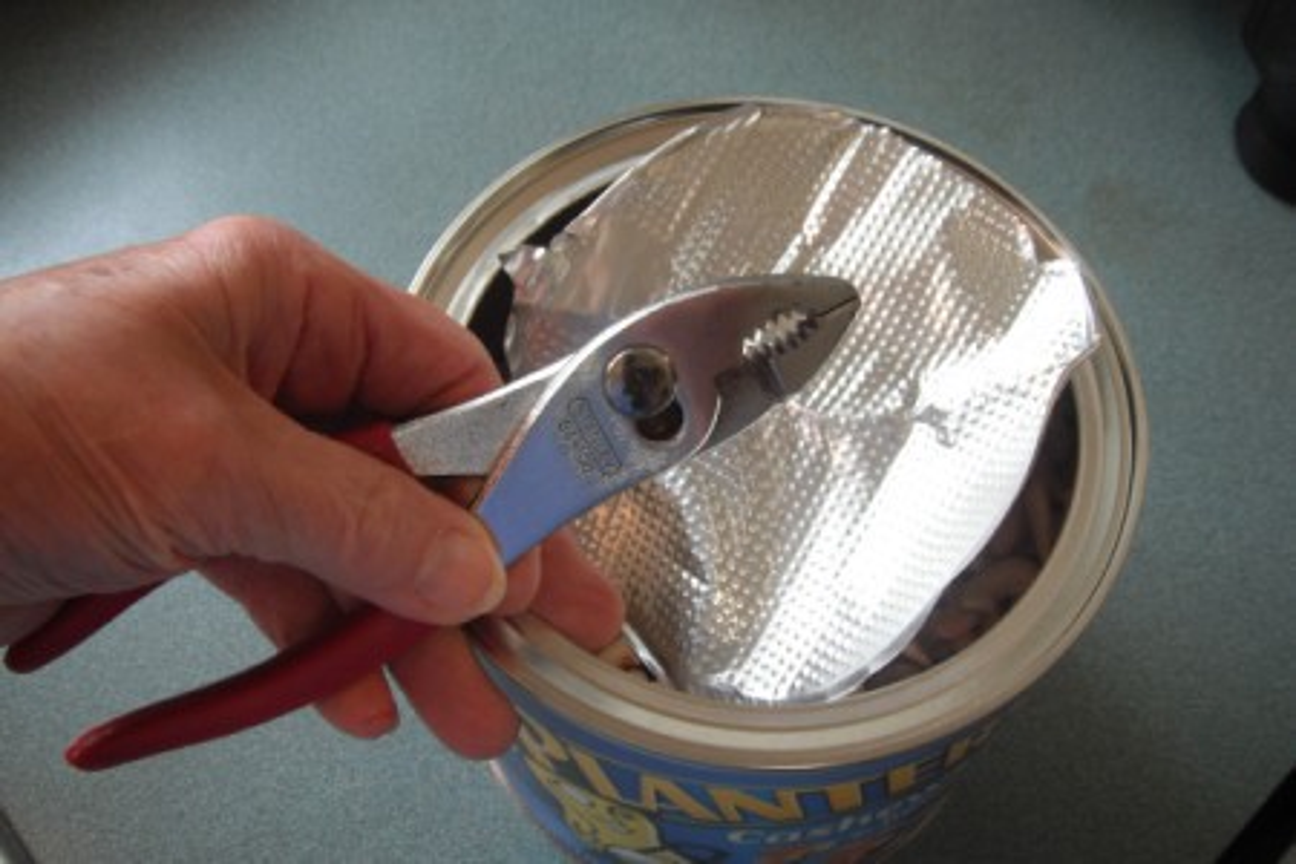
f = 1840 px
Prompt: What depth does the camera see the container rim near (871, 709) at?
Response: around 29.5 centimeters

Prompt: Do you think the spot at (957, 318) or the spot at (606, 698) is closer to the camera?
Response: the spot at (606, 698)

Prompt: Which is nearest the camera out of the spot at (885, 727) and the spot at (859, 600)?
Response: the spot at (885, 727)

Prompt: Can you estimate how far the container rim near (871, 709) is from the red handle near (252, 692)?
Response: around 9.9 centimeters

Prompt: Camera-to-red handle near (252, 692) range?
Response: around 29.0 centimeters

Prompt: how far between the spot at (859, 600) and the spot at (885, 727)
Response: around 5.3 centimeters

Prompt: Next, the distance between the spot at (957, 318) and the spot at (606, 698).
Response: around 11.4 centimeters

